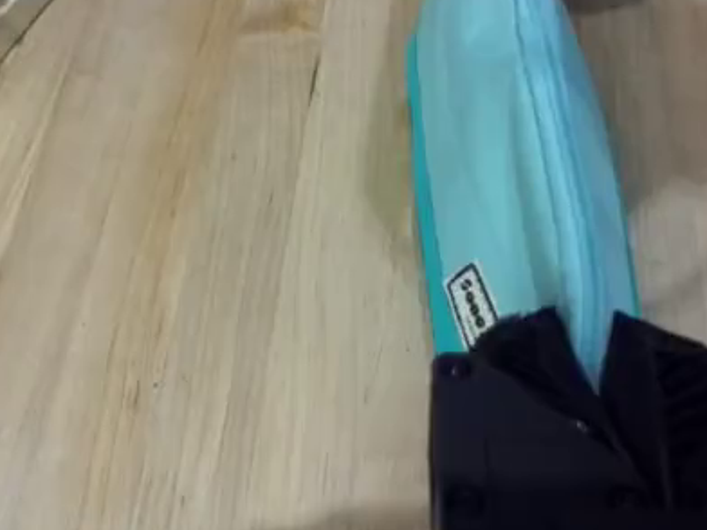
Measured from the camera, the surface at (399,181) is thirty-one centimetres away.
The surface at (29,301) appears at a camera distance of thirty-two centimetres.
The camera depth at the surface at (303,197) is thirty-two centimetres.
The surface at (100,496) is at a depth of twenty-seven centimetres.
Along the camera's viewing axis, the surface at (109,338) is thirty centimetres out.
The surface at (404,408) lies at roughly twenty-six centimetres from the camera.
